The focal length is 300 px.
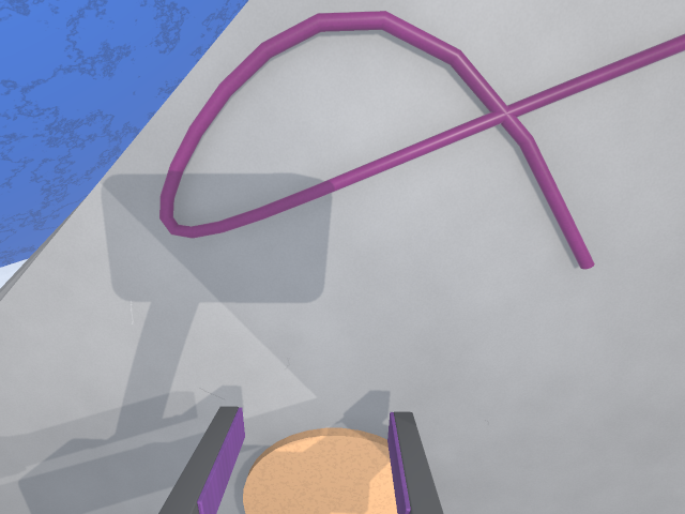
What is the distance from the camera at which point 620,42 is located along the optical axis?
9.0 cm

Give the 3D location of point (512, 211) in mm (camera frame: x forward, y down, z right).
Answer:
(107, -16, 60)

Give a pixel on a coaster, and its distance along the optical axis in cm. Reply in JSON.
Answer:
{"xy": [322, 474], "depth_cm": 14.5}

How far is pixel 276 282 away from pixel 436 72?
0.090 metres

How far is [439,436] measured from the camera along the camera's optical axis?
0.461ft

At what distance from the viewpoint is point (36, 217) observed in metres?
0.766

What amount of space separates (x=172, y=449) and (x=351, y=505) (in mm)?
93

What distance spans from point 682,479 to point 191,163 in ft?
0.851

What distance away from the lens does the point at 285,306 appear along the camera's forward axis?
0.121 metres

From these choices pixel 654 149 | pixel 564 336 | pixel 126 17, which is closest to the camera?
pixel 654 149

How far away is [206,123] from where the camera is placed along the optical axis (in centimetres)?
9.7

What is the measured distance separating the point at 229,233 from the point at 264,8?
0.235 feet

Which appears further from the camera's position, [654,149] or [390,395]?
[390,395]

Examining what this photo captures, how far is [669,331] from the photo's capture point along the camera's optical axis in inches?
4.72

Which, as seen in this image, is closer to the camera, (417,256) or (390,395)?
(417,256)

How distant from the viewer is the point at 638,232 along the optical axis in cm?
10.8

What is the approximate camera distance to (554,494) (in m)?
0.150

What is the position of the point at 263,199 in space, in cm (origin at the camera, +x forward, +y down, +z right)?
(10.8, -2.0, -2.8)
